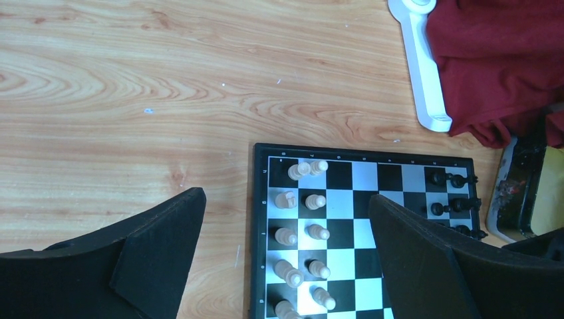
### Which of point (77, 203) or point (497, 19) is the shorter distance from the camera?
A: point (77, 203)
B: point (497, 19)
A

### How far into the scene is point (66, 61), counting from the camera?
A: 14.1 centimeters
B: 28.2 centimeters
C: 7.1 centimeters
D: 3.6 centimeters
B

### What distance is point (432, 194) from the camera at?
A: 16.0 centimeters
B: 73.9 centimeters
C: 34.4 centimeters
C

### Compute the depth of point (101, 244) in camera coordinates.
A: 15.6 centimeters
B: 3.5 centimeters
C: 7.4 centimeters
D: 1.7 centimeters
C

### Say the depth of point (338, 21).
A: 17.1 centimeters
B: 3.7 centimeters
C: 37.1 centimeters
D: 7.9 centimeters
C

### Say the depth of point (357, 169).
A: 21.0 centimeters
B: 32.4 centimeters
B

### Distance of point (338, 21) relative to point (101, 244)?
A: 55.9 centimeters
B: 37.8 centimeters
B

